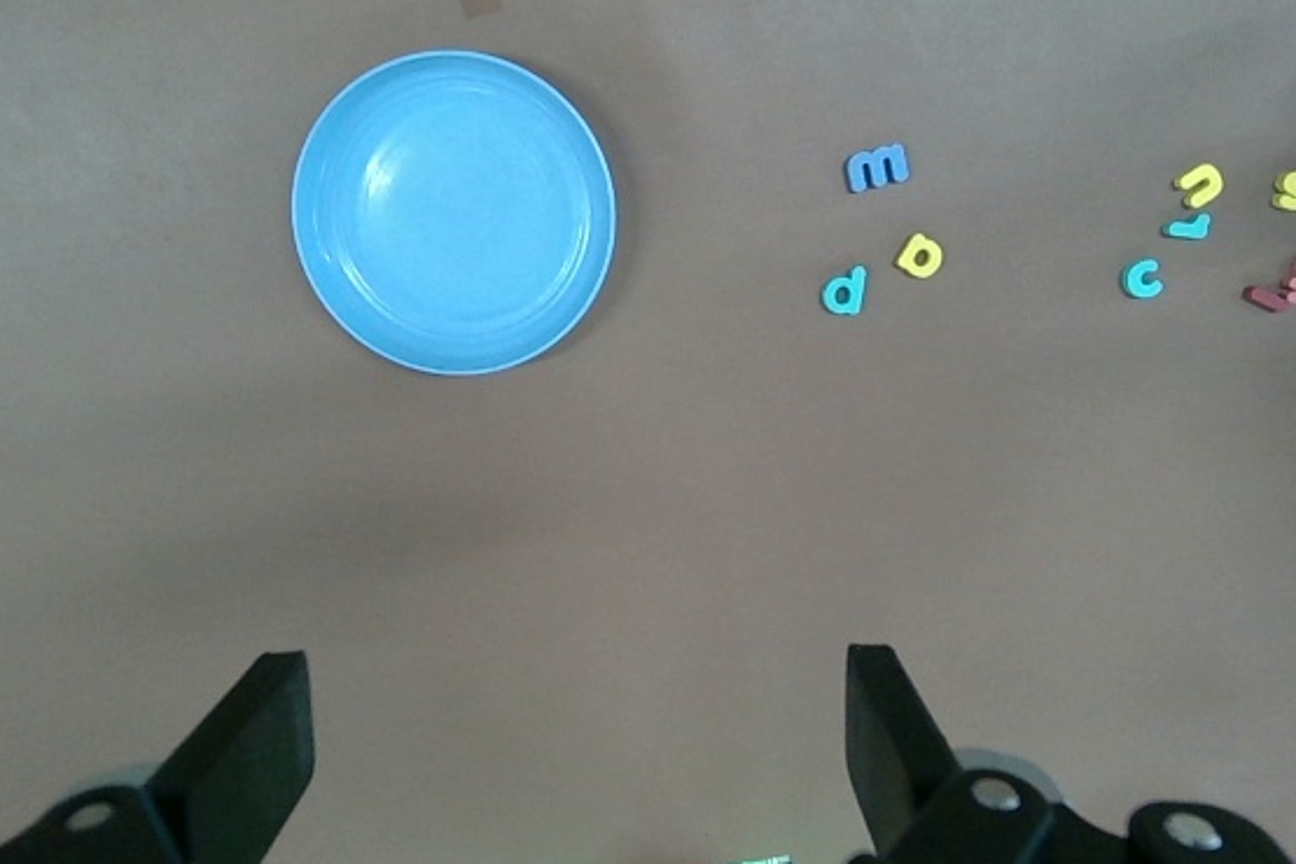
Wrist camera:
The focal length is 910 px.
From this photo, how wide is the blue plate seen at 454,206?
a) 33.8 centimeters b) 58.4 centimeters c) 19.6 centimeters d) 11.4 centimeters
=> c
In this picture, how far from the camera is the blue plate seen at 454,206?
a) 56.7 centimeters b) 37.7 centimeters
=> a
